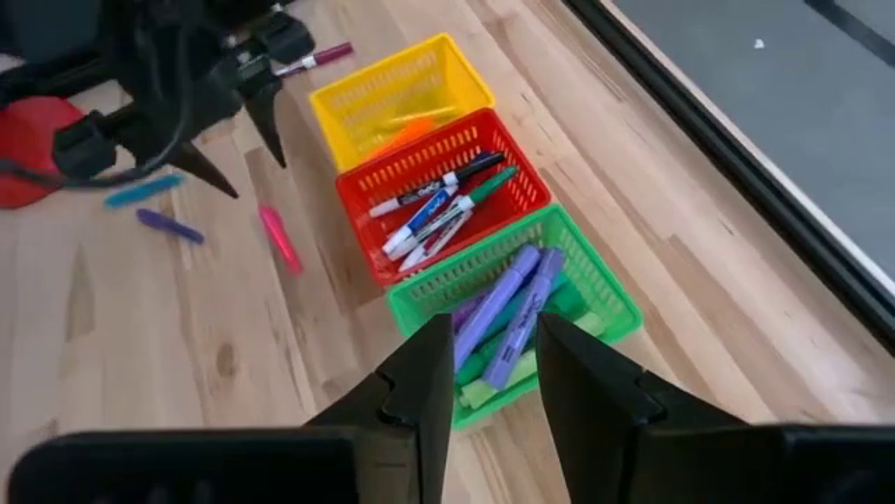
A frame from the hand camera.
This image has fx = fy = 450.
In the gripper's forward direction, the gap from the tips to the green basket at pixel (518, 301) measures 225 millimeters.
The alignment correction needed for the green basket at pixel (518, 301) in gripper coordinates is 38 millimeters to the right and 107 millimeters down.
